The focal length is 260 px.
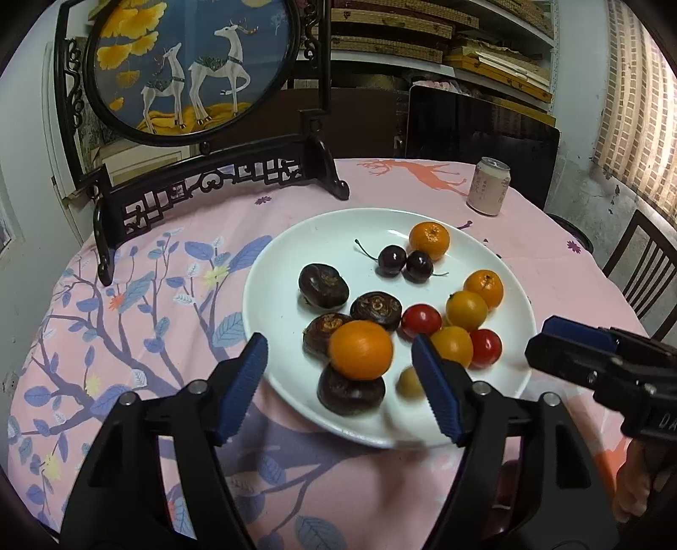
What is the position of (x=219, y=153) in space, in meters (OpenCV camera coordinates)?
(-0.168, -0.162, 0.317)

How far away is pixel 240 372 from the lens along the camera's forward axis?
0.282 feet

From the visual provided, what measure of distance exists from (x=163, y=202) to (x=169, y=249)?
0.301 feet

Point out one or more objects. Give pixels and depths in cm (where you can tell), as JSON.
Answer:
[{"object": "dark brown water chestnuts", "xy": [351, 394]}, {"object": "orange fruit", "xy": [361, 349], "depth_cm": 13.7}]

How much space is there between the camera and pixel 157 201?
0.30 metres

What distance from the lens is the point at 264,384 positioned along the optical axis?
171 mm

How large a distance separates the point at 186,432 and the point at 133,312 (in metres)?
0.23

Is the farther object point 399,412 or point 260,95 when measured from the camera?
point 260,95

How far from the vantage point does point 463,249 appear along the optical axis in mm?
274

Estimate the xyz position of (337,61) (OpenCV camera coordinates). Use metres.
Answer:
(-0.004, -0.900, 0.872)

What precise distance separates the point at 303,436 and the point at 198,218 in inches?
12.84

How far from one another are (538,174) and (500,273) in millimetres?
1478

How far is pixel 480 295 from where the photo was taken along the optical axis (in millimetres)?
206

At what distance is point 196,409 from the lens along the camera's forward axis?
0.06 metres

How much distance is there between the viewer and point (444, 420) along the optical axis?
73 millimetres

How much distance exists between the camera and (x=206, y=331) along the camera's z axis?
0.649ft

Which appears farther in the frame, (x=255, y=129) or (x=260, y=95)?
(x=255, y=129)

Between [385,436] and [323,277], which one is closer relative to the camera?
[385,436]
